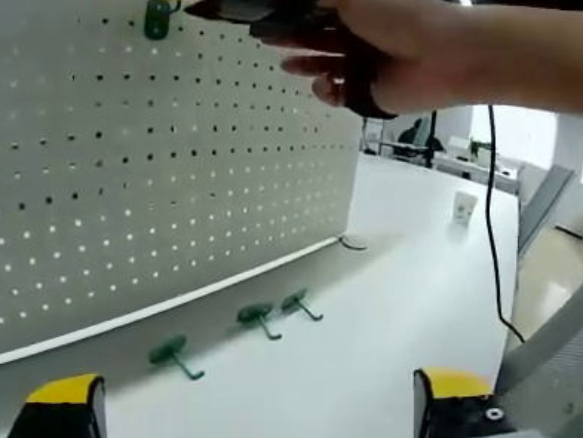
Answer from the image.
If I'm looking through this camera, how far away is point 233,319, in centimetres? 34.3 cm
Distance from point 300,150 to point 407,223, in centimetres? 43.9 cm
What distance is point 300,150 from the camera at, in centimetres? 44.4 cm
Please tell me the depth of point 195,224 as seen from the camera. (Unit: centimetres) 34.3 cm
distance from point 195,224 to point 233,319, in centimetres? 11.8 cm
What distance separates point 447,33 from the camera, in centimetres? 12.4 cm
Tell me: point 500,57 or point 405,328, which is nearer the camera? Point 500,57
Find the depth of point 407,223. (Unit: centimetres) 76.3 cm
